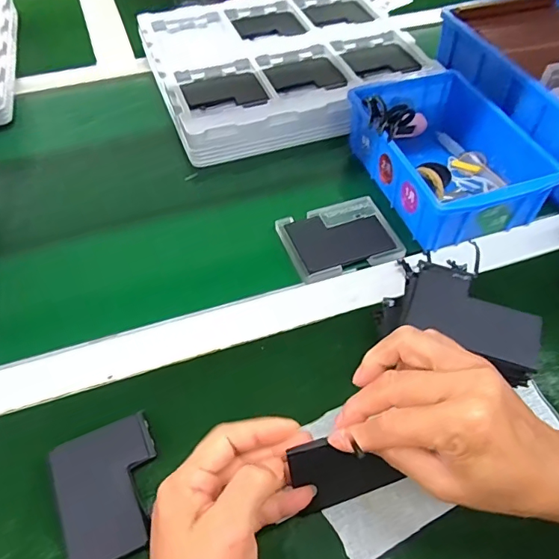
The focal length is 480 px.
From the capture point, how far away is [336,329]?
39.7 cm

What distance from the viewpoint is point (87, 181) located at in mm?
529

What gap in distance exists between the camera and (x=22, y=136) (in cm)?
57.0

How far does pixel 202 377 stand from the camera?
36.5cm

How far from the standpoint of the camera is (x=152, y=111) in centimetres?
58.6

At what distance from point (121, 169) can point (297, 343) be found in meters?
0.295

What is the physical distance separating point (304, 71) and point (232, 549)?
541mm

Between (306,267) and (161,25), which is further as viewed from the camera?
(161,25)

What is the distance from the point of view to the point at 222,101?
0.562m

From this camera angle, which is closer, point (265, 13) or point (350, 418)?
point (350, 418)

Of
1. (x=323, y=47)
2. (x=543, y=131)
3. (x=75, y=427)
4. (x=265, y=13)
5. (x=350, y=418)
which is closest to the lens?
(x=350, y=418)

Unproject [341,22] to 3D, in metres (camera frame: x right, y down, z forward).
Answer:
(0.084, -0.336, 0.666)

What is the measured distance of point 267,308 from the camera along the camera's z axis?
40.6 cm

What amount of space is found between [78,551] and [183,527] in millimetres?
109

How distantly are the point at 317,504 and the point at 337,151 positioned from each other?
1.274 ft

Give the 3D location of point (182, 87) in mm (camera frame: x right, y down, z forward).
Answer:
(-110, -217, 578)

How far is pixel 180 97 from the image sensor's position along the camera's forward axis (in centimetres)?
55.4

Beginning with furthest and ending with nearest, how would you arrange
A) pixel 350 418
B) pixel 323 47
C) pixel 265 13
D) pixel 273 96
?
pixel 265 13 → pixel 323 47 → pixel 273 96 → pixel 350 418

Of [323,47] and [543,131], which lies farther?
[323,47]

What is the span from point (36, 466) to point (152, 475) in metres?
0.077

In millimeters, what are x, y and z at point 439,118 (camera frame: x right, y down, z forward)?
(181, -178, 551)

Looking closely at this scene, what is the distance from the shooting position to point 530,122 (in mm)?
495

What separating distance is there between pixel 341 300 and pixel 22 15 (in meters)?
0.703
